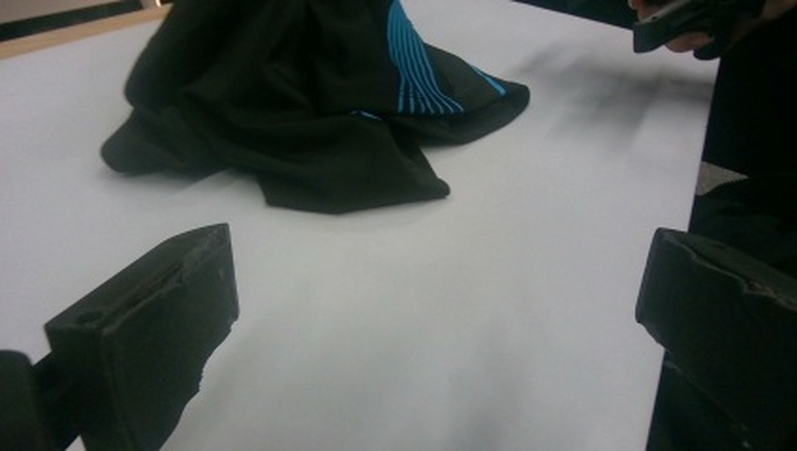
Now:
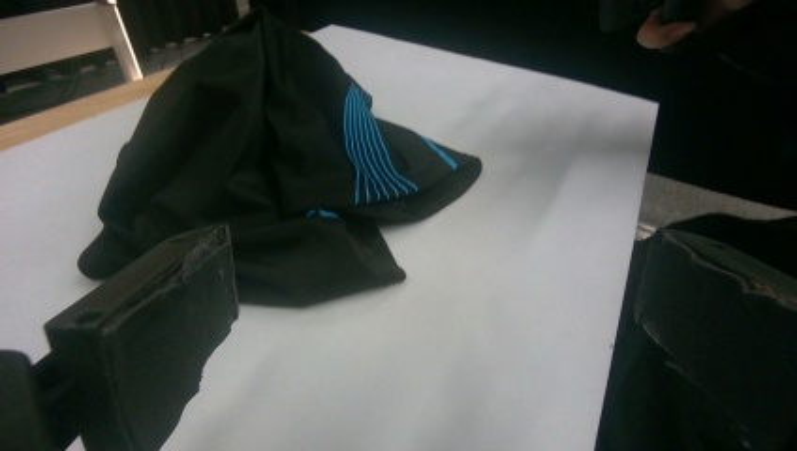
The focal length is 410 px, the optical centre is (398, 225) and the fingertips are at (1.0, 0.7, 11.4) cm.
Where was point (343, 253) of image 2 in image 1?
[384, 159]
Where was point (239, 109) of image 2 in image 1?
out of view
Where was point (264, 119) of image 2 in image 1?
[306, 7]
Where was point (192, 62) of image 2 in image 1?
out of view
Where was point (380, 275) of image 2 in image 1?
[422, 188]
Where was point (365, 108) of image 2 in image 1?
[409, 22]
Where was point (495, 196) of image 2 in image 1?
[542, 131]
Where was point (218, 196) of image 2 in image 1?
[253, 83]
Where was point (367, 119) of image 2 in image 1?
[411, 32]
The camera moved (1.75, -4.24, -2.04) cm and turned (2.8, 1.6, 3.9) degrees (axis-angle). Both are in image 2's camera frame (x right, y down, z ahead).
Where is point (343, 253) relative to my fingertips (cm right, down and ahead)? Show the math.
In image 1: (384, 159)
Lens distortion: small
With the camera's turn undone = (384, 159) rotated by (-2.8, -1.6, -3.9) degrees = (369, 181)
Parallax in y = 181 - 253 = -72 px
Pixels from centre = 181 - 225 = -44 px
Depth = (focal length * move down - pixels from centre * move ahead) / parallax = (410 * (-4.24) - (-44) * (-2.04)) / (-72) = (-1738.4 - 89.76) / (-72) = -1828.16 / (-72) = 25.4 cm
Right of the camera = (x - centre x) * depth / focal length = (343 - 398) * 25.4 / 410 = -3.4 cm
Down from the camera = (y - centre y) * depth / focal length = (253 - 225) * 25.4 / 410 = 1.7 cm
From the fingertips = (right, down, depth) - fingertips = (-3.4, 1.7, 25.4) - (1.0, 0.7, 11.4) = (-4.4, 1.0, 14.0) cm
Would closing now pinch that exact spot? no
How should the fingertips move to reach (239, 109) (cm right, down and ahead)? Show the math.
In image 1: out of view, so can't triangulate
Estimated depth ~ 24.7 cm
Right of the camera ~ -9.7 cm
Down from the camera ~ -7.1 cm
From the fingertips = (right, down, depth) - fingertips = (-9.7, -7.1, 24.7) - (1.0, 0.7, 11.4) = (-10.7, -7.8, 13.3) cm
Would closing now pinch that exact spot? no
